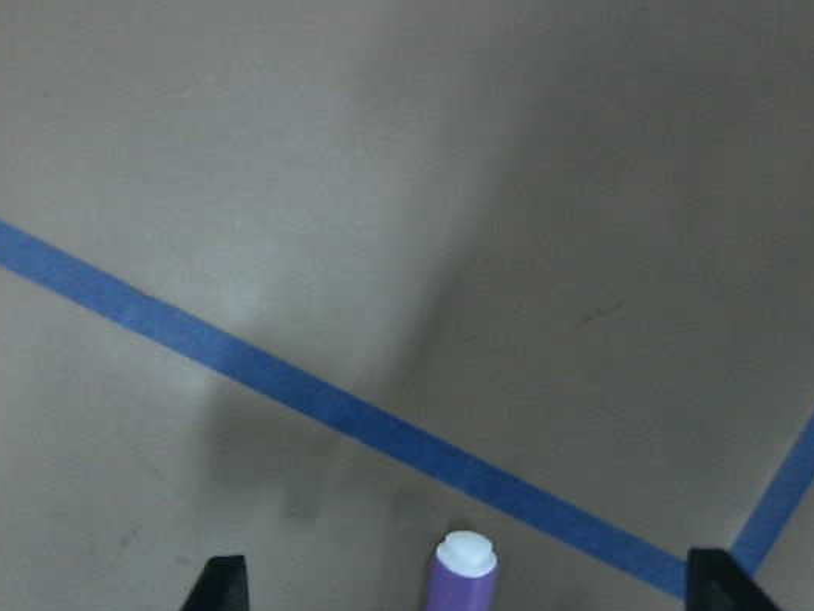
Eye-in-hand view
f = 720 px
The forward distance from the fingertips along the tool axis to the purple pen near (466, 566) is 15 mm.
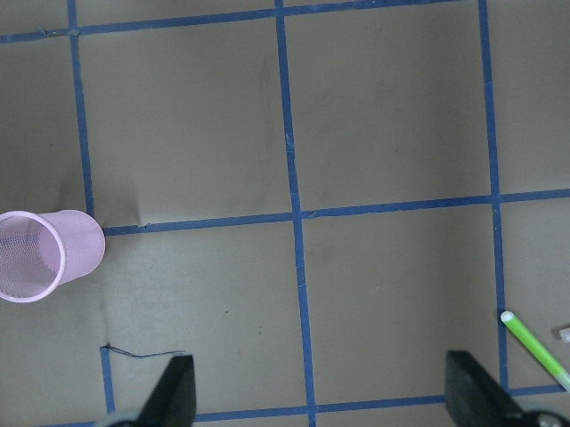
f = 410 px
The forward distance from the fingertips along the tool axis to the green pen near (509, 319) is 320 mm.
